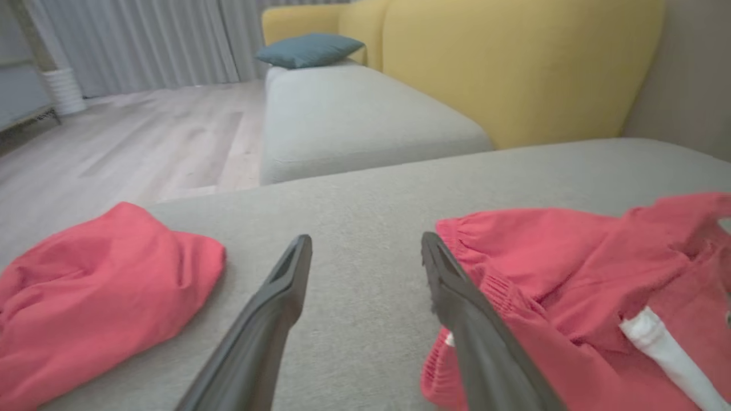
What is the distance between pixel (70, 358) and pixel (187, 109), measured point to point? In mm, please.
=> 2637 millimetres
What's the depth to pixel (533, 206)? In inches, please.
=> 12.8 inches
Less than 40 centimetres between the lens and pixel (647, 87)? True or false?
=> false
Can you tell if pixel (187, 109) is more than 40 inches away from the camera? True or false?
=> true
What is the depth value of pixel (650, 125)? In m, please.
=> 0.640 metres
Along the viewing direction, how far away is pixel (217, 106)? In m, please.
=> 2.337 metres
